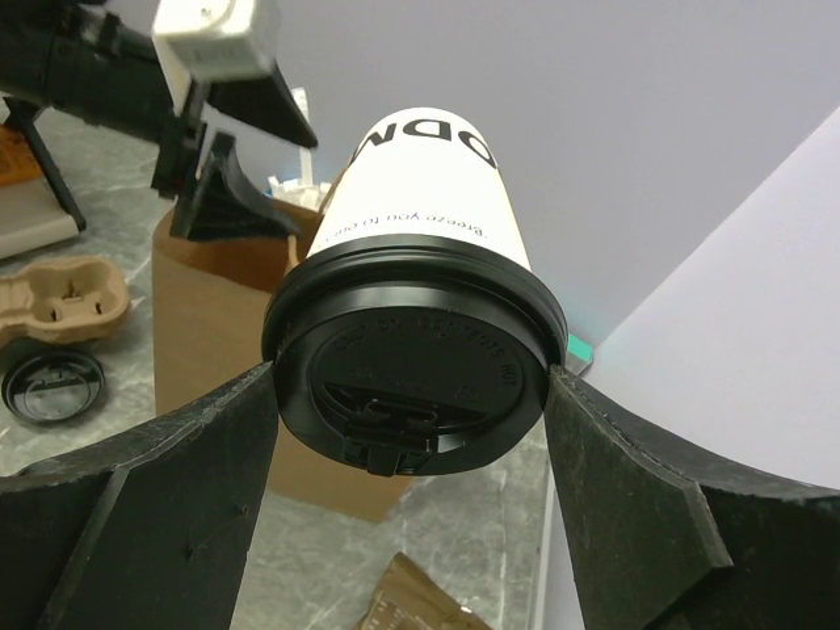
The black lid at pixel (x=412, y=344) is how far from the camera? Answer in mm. 131 mm
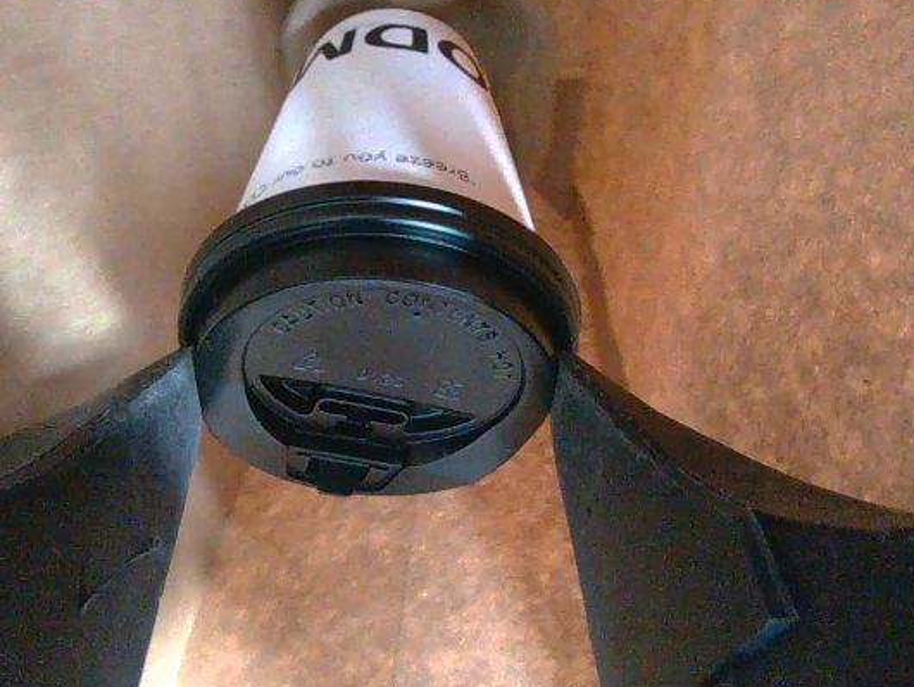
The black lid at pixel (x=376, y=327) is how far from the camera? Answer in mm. 127 mm
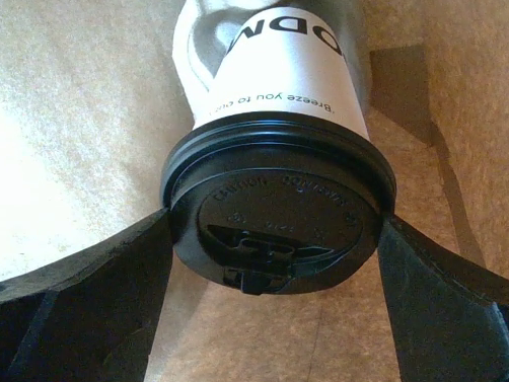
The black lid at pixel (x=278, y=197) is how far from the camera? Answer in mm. 125 mm
